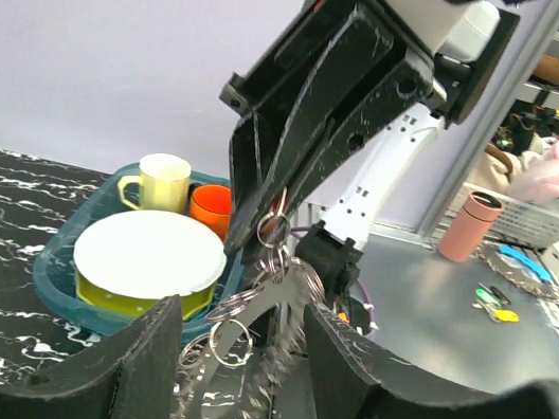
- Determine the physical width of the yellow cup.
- 4.2 inches
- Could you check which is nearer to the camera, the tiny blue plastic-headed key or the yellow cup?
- the yellow cup
